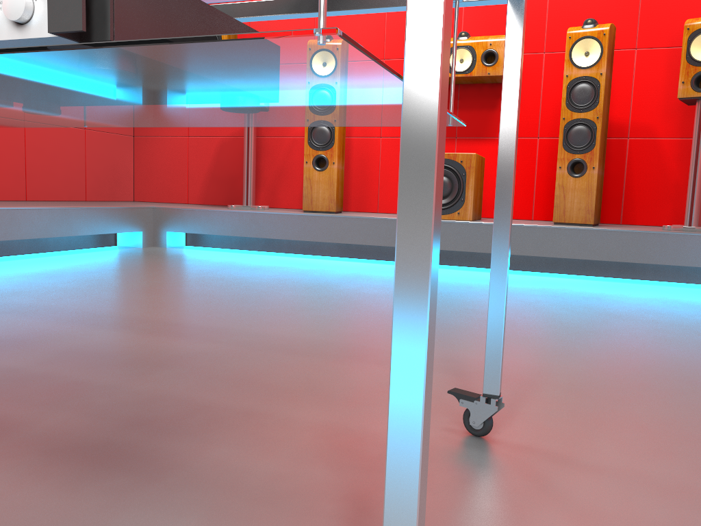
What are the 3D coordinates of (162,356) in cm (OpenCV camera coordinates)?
(-41, 20, 133)

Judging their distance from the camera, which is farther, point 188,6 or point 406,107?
point 188,6

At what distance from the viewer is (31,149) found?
12.6 feet

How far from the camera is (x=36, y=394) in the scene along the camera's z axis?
1061 millimetres

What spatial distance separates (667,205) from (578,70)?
998mm

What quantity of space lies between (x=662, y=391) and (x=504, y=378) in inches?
12.1

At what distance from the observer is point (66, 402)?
1.03 metres

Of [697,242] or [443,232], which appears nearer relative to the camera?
[697,242]

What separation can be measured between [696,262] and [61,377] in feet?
8.73

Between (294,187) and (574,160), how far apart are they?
192cm

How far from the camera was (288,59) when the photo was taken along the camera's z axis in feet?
1.62

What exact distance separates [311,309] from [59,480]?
1208mm

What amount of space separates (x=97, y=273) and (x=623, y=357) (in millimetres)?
2035

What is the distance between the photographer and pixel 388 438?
415mm

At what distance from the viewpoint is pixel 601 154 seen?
3.14 meters

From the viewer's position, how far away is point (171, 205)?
13.7 ft

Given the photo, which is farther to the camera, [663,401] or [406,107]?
[663,401]

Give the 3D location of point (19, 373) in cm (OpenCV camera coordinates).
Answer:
(-64, 21, 117)

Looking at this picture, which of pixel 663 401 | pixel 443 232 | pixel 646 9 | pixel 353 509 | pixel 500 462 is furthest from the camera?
pixel 646 9

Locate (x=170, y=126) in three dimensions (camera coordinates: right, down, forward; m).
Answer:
(-0.32, -0.24, 1.07)

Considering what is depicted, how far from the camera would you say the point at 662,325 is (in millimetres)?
1882

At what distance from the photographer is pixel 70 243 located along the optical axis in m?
3.40

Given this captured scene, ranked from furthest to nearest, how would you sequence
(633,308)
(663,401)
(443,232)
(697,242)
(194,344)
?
(443,232) > (697,242) > (633,308) > (194,344) > (663,401)
